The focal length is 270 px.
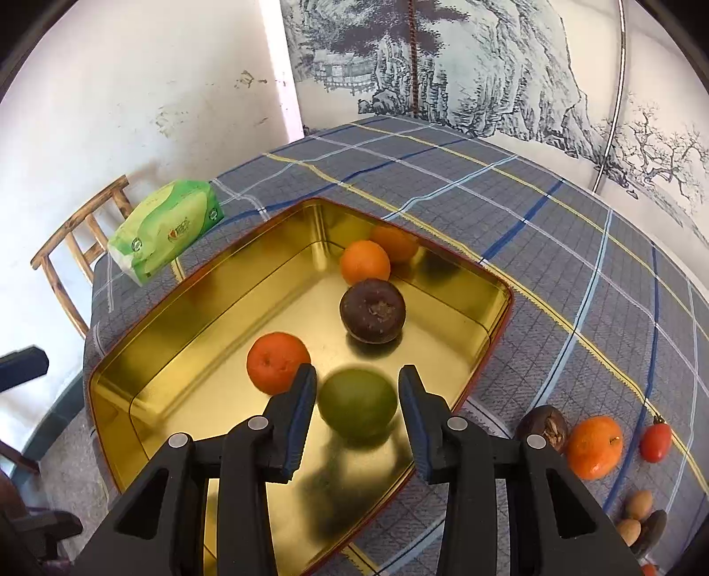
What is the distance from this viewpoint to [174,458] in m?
0.054

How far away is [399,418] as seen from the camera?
0.148 metres

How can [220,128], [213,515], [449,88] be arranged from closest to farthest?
[213,515] < [449,88] < [220,128]

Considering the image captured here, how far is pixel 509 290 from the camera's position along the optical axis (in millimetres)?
136

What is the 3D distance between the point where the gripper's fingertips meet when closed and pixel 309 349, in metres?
0.062

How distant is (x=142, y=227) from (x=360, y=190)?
25.6 centimetres

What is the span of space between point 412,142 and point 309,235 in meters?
0.333

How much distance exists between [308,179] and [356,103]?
21.96 inches

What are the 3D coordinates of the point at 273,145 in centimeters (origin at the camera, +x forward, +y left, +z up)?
(93.2, 33.0, 61.8)

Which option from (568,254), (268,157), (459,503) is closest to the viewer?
(459,503)

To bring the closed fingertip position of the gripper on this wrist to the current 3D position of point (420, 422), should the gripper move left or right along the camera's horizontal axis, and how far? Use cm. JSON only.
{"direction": "right", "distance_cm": 2.0}

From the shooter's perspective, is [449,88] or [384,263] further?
[449,88]

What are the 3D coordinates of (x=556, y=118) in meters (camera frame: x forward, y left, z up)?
(0.365, -0.432, 0.393)

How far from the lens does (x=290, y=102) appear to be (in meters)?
0.820

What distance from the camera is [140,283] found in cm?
22.5

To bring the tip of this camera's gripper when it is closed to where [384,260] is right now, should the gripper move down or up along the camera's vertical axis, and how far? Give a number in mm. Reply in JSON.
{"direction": "up", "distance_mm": 64}

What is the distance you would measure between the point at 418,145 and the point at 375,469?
475 millimetres

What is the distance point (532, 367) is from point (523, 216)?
200 mm

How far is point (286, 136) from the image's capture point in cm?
94.5

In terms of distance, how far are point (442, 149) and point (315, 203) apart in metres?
0.317

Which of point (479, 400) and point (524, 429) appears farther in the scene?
point (479, 400)

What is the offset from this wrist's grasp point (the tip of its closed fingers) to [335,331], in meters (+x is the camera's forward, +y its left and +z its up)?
(0.060, 0.015, 0.015)

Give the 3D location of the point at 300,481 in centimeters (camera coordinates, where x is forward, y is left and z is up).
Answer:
(12.7, 3.1, -10.2)

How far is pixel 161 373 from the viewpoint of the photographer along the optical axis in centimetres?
16.8

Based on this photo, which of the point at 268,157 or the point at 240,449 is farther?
the point at 268,157

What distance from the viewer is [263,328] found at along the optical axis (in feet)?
0.636

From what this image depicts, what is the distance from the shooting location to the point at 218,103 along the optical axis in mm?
675
